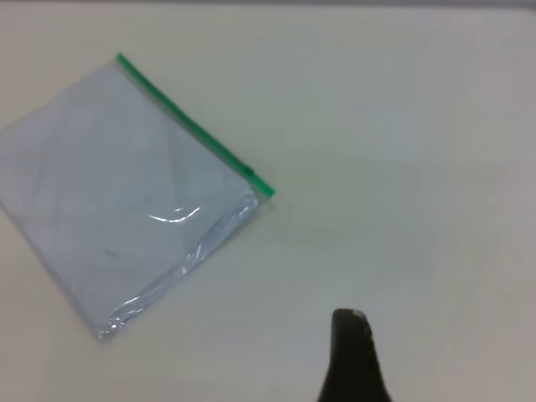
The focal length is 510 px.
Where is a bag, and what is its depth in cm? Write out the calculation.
Pixel: (126, 192)
Edge pixels: (36, 250), (193, 122)
Size in pixels = sqrt((193 - 36)**2 + (250 - 122)**2) = 203 px
True size ~ 23.1 cm
Distance = focal length * true size / size in pixels = 510 * 23.1 / 203 = 58.0 cm
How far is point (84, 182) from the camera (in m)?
0.598
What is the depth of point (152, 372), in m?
0.492
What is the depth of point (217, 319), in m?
0.509
